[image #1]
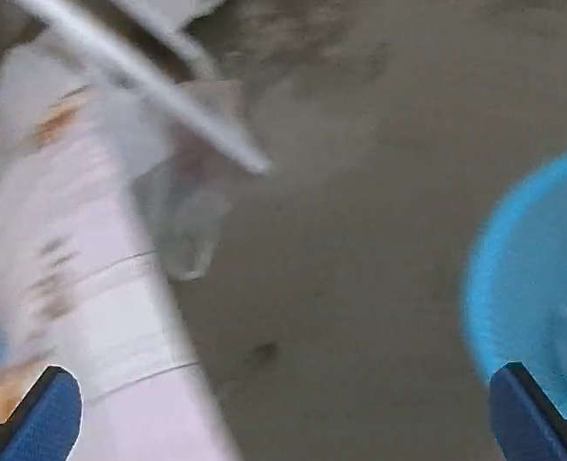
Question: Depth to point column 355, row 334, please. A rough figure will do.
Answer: 759 mm

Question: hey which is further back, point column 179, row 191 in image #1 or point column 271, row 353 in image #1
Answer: Point column 179, row 191 in image #1

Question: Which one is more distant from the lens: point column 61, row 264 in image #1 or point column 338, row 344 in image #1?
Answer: Point column 338, row 344 in image #1

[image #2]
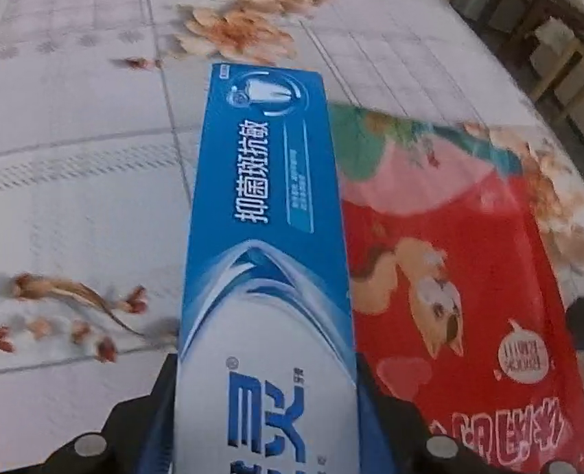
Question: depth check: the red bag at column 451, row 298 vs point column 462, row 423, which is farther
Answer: The red bag at column 451, row 298

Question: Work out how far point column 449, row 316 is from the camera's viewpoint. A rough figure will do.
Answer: 171 mm

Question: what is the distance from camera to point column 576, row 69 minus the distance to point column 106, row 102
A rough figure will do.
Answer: 1108 mm

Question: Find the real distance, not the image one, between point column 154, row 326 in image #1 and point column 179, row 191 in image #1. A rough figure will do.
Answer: 827 mm

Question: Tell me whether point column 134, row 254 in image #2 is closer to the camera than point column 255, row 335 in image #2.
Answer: No

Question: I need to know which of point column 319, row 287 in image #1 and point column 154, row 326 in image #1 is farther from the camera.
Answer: Point column 319, row 287 in image #1

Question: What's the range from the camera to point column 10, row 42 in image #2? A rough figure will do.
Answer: 192 mm

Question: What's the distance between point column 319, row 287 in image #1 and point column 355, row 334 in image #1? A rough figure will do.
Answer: 110 mm

